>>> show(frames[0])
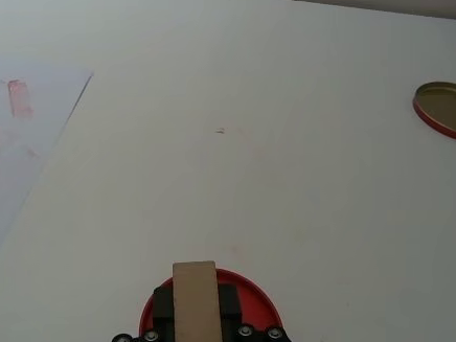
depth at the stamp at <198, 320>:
0.148 m
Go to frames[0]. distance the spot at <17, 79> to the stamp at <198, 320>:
0.241 m
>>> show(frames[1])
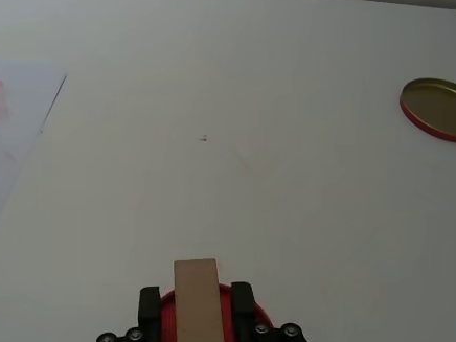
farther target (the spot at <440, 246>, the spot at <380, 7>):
the spot at <380, 7>
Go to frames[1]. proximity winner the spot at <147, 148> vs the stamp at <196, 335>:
the stamp at <196, 335>
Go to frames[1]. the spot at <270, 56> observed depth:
0.346 m
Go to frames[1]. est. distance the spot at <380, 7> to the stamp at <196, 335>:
0.374 m
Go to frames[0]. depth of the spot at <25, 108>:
0.278 m
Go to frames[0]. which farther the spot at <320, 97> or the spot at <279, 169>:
the spot at <320, 97>
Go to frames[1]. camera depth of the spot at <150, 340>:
0.142 m
